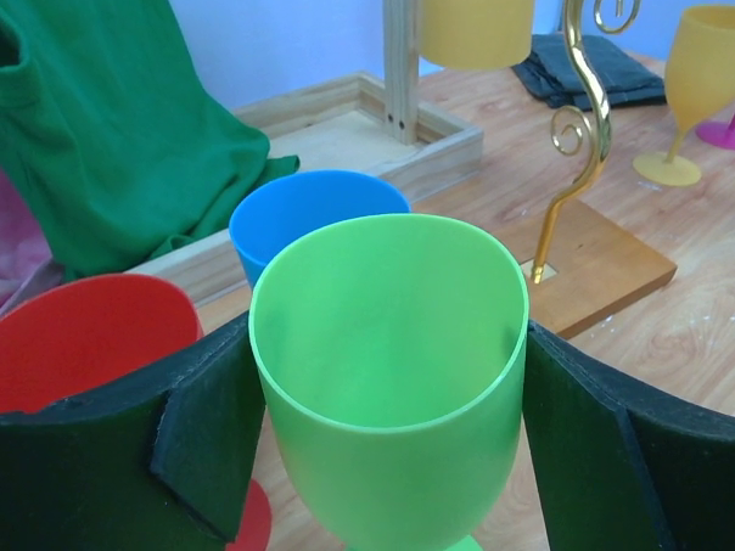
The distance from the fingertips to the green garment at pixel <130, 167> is 331 millimetres.
